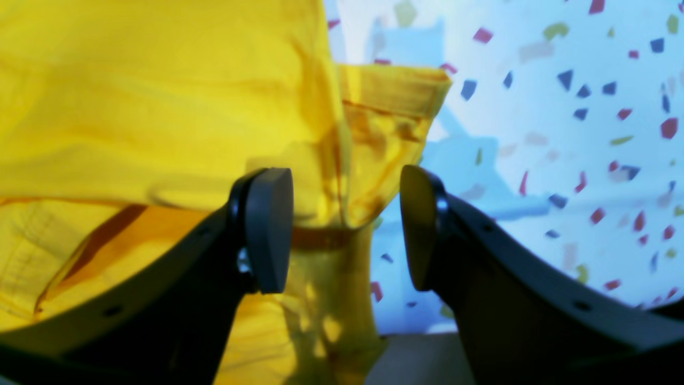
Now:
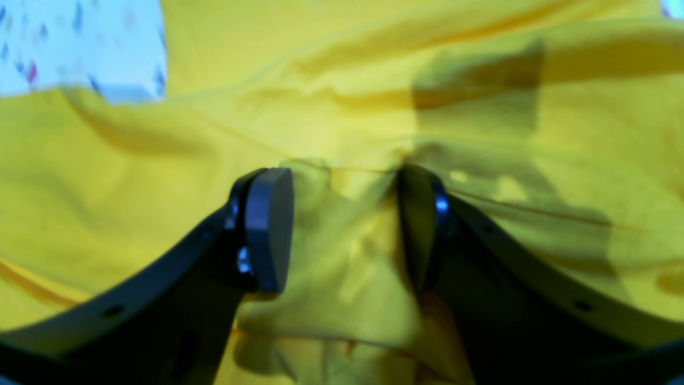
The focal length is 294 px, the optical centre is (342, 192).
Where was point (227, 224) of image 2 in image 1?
on the gripper
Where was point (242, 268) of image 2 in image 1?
on the gripper
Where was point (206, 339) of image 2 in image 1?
on the gripper
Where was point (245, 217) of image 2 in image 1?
on the gripper
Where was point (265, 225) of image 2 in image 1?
on the gripper
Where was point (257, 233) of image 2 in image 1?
on the gripper
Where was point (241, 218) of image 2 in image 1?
on the gripper
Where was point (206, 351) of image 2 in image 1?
on the gripper
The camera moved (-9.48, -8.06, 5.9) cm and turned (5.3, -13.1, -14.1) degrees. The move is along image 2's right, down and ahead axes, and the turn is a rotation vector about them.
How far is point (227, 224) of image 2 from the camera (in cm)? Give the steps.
Same point in image 1: it moves with the camera, so can't triangulate
Depth: about 8.2 cm
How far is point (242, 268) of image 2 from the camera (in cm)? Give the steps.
Same point in image 1: it moves with the camera, so can't triangulate
Depth: about 8.6 cm
